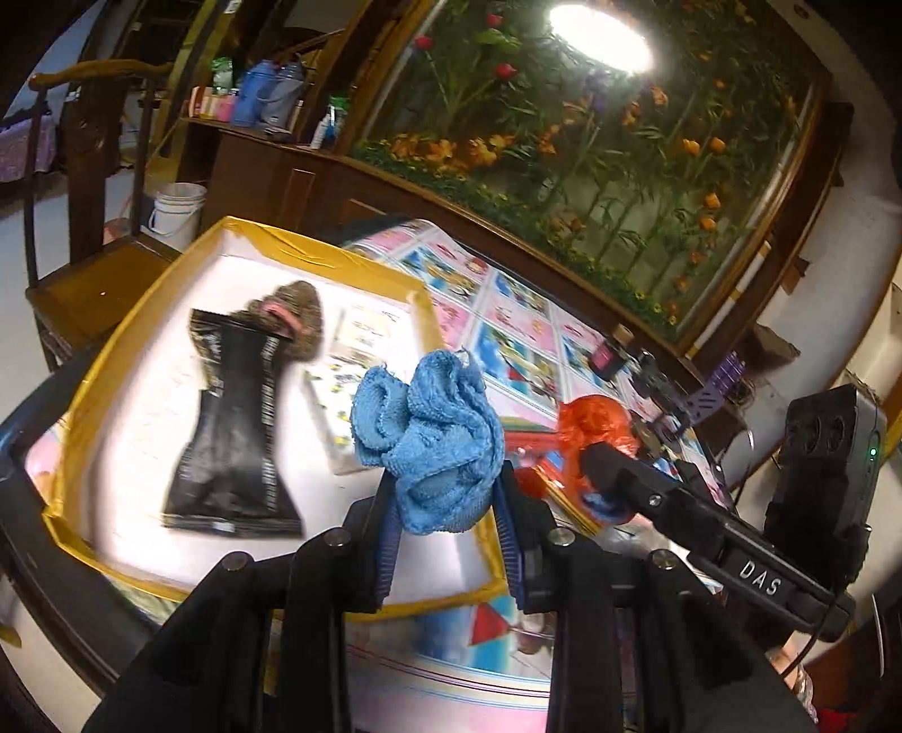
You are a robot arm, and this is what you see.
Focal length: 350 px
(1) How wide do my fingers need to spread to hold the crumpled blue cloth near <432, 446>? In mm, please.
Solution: Roughly 46 millimetres
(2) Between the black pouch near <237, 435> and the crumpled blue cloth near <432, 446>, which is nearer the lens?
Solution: The crumpled blue cloth
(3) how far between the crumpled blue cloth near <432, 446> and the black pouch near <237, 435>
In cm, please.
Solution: Roughly 10.6 centimetres
